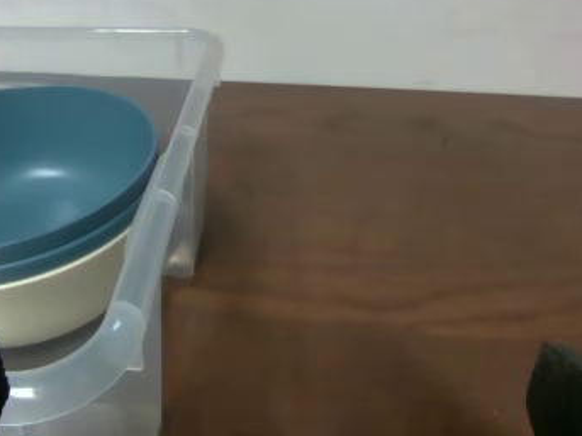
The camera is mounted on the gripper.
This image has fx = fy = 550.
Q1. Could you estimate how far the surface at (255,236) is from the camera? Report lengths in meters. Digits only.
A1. 0.39

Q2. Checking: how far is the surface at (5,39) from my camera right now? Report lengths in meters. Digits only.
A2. 0.34

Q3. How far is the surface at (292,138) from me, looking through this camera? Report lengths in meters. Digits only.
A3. 0.51

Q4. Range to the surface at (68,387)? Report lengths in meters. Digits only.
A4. 0.14

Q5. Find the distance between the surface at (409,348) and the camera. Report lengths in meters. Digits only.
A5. 0.32

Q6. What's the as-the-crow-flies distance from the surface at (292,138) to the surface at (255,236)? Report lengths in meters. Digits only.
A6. 0.15

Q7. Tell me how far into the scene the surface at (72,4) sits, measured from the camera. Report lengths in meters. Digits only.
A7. 0.56

